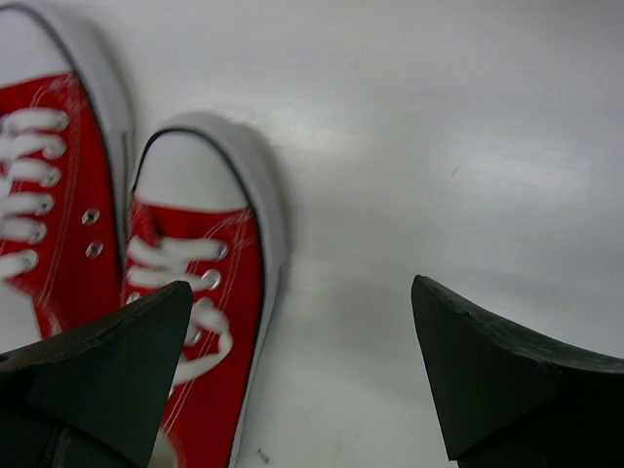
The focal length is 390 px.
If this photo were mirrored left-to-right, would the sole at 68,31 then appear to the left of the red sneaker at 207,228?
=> no
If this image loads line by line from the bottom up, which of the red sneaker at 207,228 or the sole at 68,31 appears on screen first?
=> the red sneaker
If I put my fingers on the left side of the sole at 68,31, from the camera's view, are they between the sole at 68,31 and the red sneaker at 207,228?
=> no
